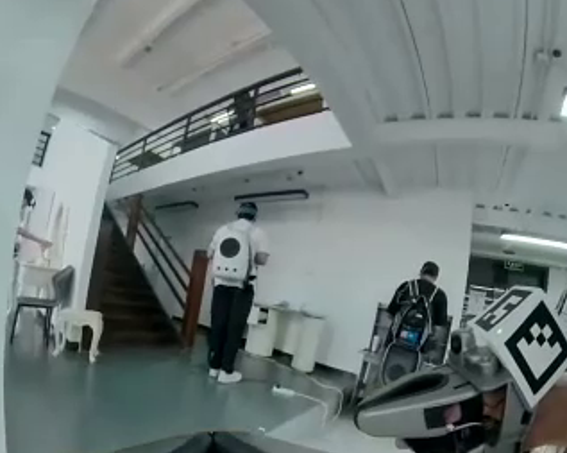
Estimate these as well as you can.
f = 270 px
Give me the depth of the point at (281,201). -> about 4.38 metres
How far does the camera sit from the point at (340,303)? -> about 3.72 metres
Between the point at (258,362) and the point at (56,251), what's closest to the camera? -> the point at (56,251)
